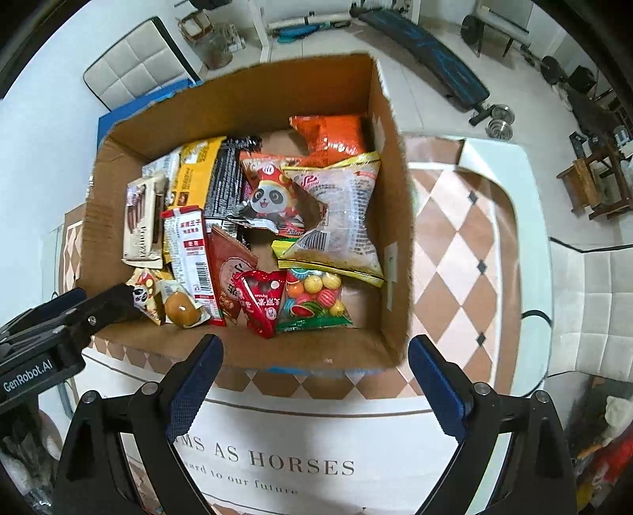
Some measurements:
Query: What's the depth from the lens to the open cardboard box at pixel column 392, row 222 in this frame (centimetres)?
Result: Roughly 18 cm from the viewpoint.
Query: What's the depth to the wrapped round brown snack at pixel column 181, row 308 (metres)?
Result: It's about 0.23 m away.
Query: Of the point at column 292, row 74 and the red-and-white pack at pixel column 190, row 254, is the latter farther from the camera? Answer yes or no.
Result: Yes.
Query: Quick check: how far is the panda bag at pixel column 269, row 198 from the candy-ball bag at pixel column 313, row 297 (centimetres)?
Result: I get 10 cm.
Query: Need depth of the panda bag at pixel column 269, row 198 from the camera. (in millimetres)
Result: Maybe 221 mm.
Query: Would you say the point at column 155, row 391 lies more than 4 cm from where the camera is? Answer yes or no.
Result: Yes.
